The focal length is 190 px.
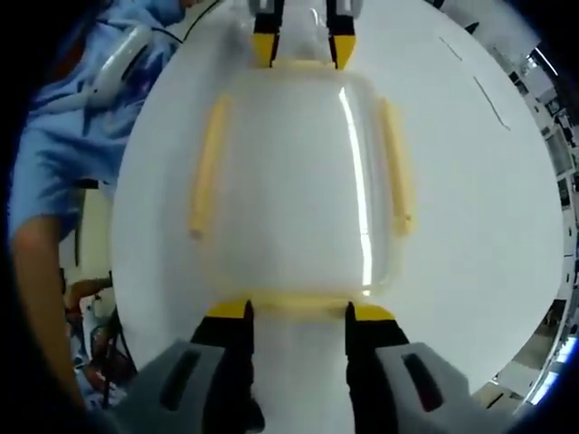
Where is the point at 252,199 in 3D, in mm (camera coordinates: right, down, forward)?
(-33, -14, 130)

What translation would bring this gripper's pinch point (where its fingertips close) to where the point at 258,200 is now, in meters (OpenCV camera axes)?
(-0.040, -0.069, 0.002)

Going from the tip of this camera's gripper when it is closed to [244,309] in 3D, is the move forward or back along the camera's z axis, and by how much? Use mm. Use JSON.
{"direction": "back", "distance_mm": 37}

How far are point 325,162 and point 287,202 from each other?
4.0 cm

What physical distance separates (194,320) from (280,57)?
0.269 m

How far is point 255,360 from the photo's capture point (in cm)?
11.2

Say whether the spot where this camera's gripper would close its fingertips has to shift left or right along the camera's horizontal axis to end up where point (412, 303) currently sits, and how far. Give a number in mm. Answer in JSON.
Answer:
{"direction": "right", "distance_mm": 76}

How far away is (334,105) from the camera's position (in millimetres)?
142

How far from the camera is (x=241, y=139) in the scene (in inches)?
5.40

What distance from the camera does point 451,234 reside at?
0.413 feet

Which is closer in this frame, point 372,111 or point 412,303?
point 412,303

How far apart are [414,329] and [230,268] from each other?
0.497ft

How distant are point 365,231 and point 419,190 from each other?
6.0 cm

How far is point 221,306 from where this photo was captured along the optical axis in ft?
0.297

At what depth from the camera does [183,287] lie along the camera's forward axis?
12.0 cm

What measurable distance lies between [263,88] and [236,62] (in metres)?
0.070

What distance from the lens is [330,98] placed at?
14.4cm

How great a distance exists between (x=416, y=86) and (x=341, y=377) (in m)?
0.304

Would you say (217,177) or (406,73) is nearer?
(217,177)

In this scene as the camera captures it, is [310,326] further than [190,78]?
No

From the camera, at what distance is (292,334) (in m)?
0.116

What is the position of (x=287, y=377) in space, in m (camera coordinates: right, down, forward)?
(-0.010, 0.122, 0.110)

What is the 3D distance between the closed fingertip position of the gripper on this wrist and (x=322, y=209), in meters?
0.063

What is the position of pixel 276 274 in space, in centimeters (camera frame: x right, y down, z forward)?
(-1.6, 3.6, 12.2)

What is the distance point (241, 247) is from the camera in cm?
12.5
